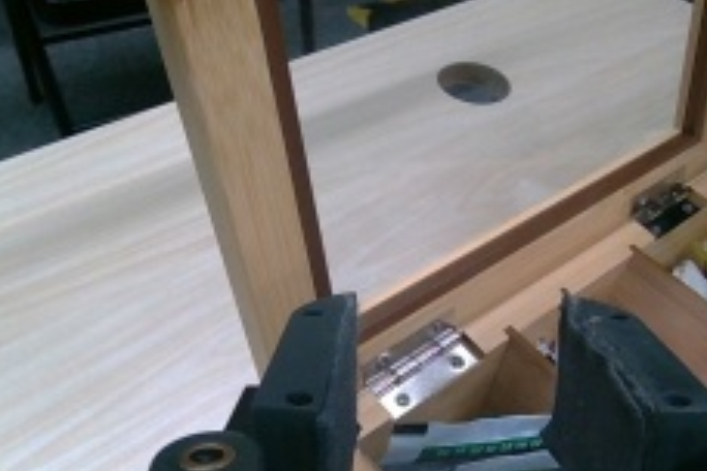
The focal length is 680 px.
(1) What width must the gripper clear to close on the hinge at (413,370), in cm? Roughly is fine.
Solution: 2cm
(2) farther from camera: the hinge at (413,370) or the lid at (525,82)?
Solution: the lid
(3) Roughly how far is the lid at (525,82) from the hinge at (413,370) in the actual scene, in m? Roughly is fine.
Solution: 0.14m
